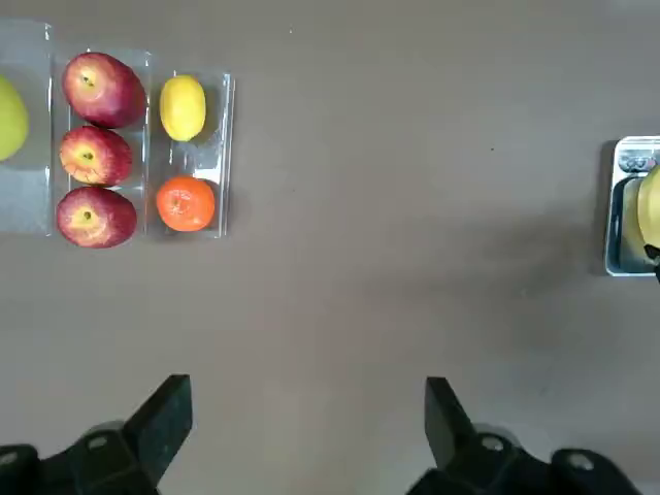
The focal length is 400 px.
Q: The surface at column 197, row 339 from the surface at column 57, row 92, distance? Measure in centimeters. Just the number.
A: 42
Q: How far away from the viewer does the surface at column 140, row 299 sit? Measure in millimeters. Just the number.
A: 625
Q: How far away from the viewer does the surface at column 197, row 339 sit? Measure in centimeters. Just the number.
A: 63
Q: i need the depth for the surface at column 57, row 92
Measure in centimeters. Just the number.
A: 57
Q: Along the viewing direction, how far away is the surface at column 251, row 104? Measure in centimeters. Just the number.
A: 58
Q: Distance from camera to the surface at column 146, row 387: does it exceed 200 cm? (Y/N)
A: N.
